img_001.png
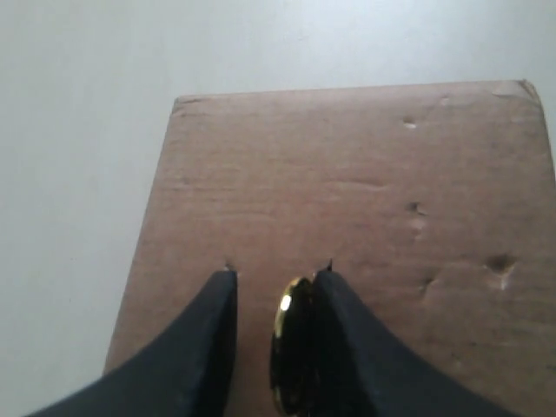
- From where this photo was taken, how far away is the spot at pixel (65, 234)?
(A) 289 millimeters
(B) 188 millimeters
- (A)
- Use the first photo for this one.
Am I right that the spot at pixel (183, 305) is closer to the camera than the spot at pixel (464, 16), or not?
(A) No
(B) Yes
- (B)
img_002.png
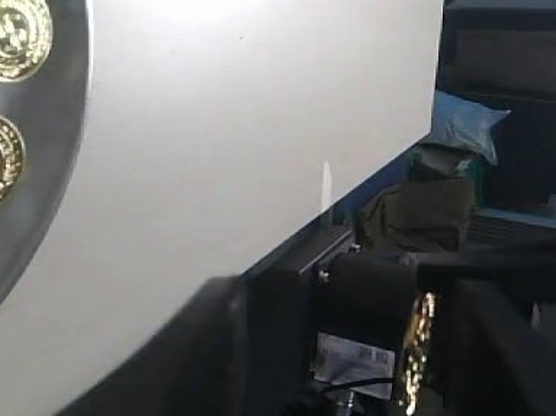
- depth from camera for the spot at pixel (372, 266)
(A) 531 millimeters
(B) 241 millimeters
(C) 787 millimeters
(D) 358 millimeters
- (A)
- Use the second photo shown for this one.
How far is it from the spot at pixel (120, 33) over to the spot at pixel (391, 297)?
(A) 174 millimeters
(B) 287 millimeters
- (B)
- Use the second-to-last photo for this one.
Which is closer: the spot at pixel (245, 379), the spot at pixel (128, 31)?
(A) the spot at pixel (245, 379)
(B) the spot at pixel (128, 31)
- (A)
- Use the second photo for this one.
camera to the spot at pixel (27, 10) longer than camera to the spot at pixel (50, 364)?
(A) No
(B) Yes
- (A)
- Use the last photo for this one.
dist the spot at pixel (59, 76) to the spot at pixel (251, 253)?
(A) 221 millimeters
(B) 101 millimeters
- (A)
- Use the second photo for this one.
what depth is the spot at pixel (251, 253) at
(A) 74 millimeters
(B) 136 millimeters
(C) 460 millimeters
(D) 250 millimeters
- (C)
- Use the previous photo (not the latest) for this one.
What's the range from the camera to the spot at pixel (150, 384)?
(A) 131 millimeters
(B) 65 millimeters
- (B)
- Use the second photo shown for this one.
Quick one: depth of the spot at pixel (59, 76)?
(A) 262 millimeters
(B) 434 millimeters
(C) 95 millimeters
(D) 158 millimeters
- (A)
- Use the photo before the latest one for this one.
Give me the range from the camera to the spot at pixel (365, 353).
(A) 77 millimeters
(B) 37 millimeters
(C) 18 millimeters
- (A)
